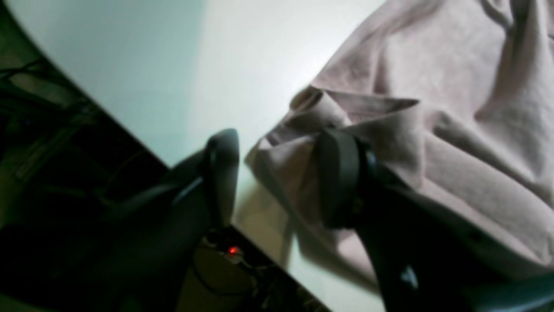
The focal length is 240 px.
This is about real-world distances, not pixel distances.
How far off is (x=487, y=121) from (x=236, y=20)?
0.178 metres

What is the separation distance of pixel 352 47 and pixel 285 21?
0.144 feet

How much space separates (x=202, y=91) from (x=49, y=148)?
836 millimetres

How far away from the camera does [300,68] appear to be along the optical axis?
138 millimetres

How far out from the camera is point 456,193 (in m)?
0.140

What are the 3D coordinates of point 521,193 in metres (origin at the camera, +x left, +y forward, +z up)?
(-0.148, 0.142, -0.021)

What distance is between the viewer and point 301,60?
0.139m

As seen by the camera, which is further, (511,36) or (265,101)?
(511,36)

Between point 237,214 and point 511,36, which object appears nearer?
point 237,214

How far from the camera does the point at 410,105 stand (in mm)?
132

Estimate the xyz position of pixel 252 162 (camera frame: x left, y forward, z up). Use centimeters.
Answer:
(1.5, 12.6, -0.2)

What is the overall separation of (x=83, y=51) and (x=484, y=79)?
0.250 m

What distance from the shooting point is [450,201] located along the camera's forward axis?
0.454 feet

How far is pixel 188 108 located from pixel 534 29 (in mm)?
262

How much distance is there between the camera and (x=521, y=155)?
0.156 meters

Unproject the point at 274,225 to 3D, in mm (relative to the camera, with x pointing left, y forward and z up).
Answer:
(4, 125, -36)

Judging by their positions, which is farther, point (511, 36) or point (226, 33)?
point (511, 36)

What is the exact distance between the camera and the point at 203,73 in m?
0.125

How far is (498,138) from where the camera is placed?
15.8cm

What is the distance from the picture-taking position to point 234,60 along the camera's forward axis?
0.426ft

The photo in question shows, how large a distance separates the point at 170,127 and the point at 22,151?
2.868 feet
